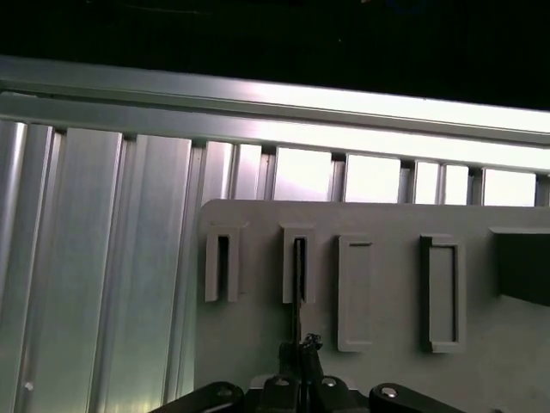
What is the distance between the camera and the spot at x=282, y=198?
~18.9 centimetres
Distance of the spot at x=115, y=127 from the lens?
~18.9 centimetres
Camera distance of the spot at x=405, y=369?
~18.1 centimetres
